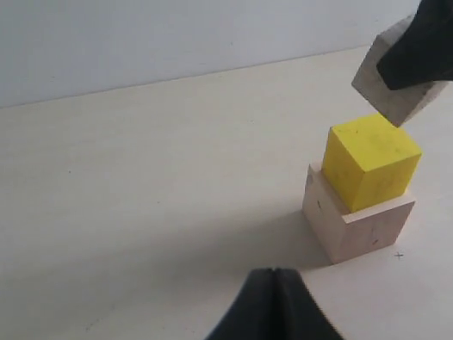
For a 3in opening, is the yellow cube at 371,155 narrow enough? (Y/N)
N.
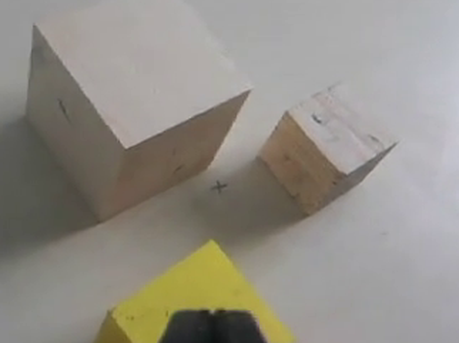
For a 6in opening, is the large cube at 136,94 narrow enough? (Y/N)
Y.
